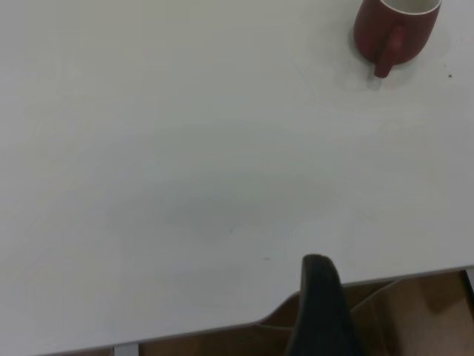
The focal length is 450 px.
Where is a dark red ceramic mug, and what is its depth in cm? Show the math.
Pixel: (392, 29)
Edge pixels: (354, 38), (427, 38)
Size in the image = 427 - 354 = 73 px
Real size: about 8.7 cm
Distance from the camera = focal length * real size / size in the image = 450 * 8.7 / 73 = 53.6 cm
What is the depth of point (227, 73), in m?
0.568
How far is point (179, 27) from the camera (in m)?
0.598
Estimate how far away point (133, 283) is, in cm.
45.4
